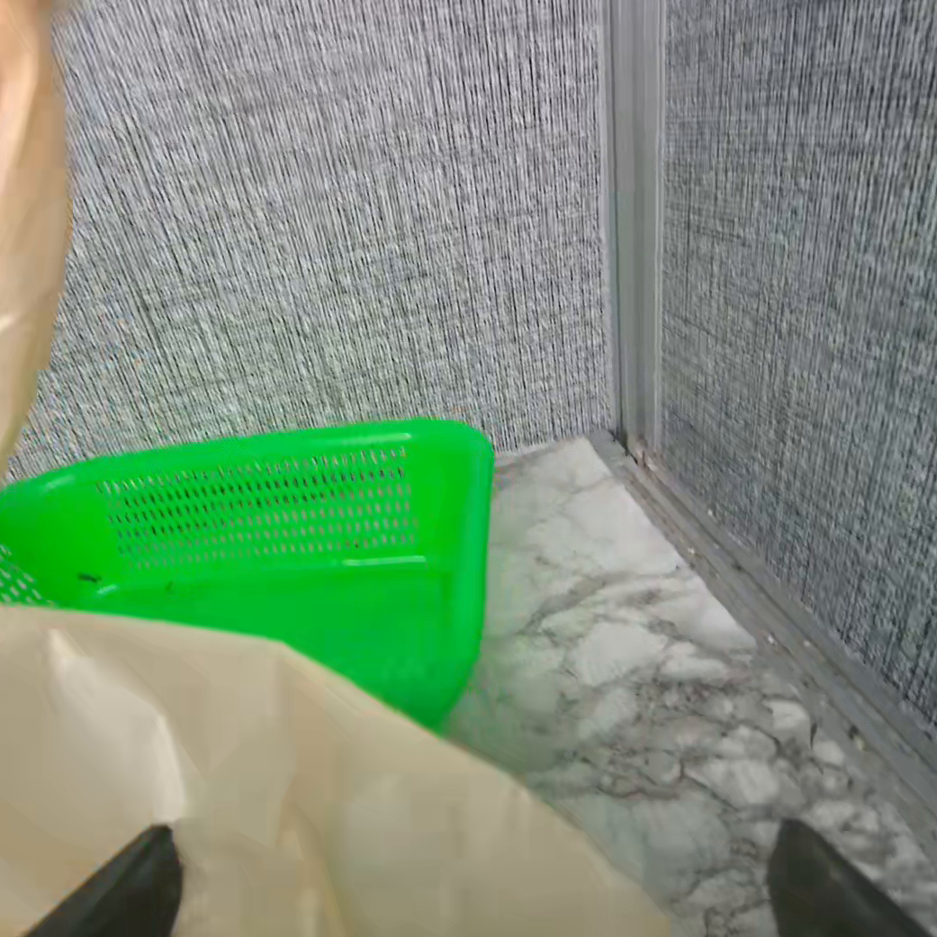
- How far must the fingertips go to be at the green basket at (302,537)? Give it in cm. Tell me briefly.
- Measured at the fingertips, my distance to the green basket at (302,537) is 38.2 centimetres.
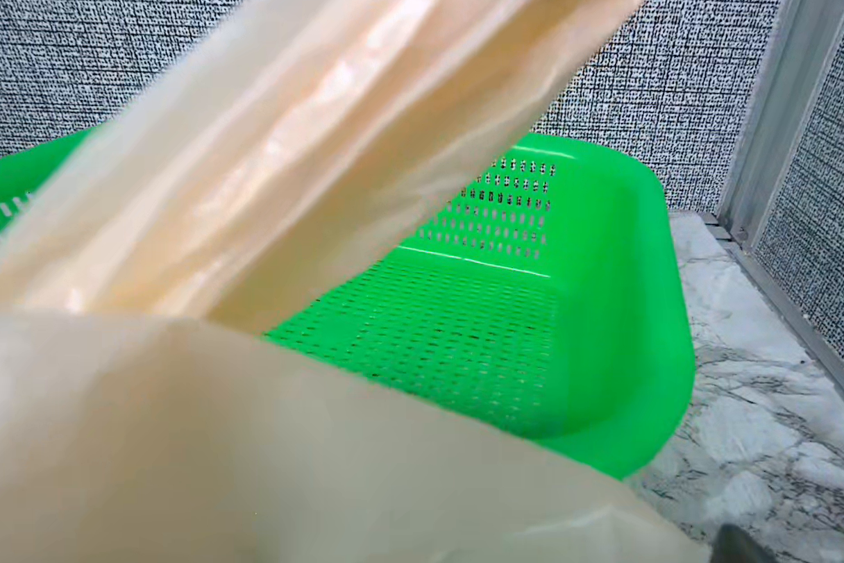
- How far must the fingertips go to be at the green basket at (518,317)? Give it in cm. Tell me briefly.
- Measured at the fingertips, my distance to the green basket at (518,317) is 23.3 centimetres.
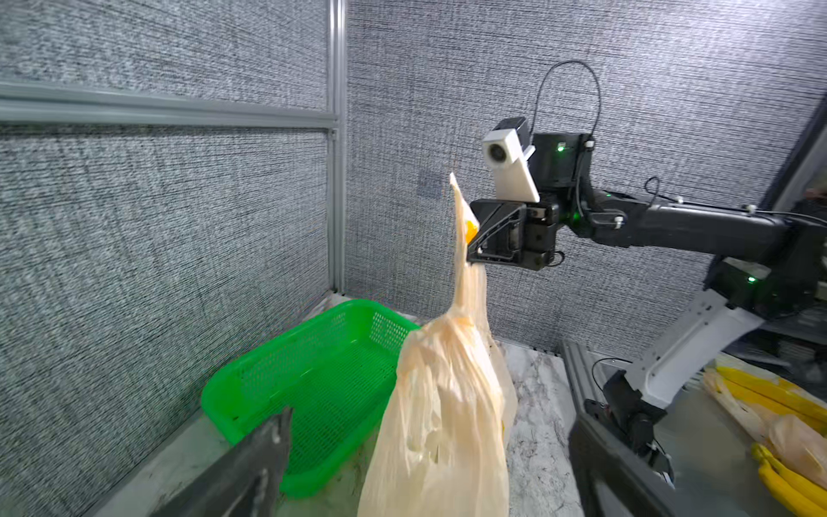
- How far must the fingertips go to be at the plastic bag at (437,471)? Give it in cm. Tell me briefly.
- Measured at the fingertips, my distance to the plastic bag at (437,471) is 14.8 centimetres.
